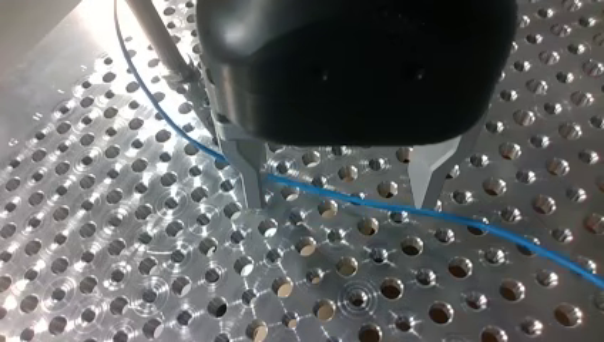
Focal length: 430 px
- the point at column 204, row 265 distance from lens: 7.6 inches
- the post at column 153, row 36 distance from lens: 8.7 inches
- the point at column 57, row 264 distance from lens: 8.1 inches
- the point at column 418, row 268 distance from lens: 6.9 inches
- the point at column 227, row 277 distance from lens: 7.4 inches
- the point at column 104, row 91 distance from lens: 10.0 inches
